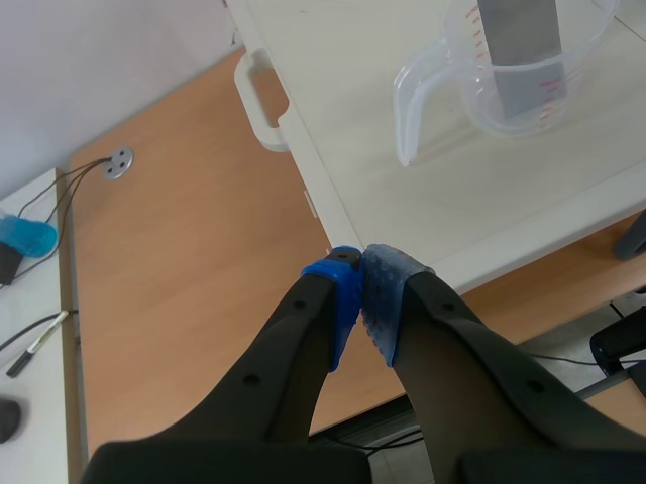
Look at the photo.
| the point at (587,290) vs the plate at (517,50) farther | point at (587,290) |
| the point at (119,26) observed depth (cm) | 67.2 |
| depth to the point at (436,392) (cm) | 8.8 |
